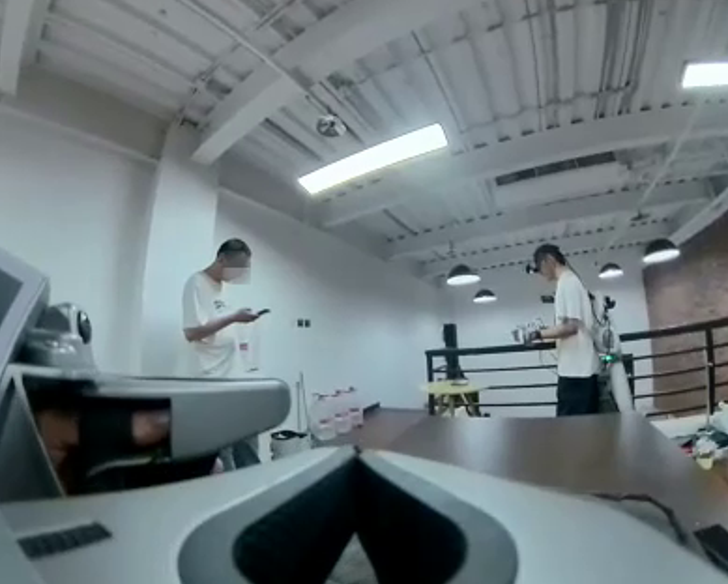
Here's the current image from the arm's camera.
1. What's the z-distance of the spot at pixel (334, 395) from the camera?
roughly 3.31m
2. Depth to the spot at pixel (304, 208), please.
roughly 3.38m
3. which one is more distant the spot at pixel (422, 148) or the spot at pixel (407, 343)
the spot at pixel (407, 343)
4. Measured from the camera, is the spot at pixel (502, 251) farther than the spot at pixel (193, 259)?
yes
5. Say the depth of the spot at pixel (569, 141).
roughly 2.26m
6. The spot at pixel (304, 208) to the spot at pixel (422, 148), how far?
roughly 1.90m
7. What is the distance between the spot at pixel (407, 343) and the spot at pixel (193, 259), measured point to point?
roughly 4.08m
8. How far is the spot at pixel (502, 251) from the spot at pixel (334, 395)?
roughly 4.36m
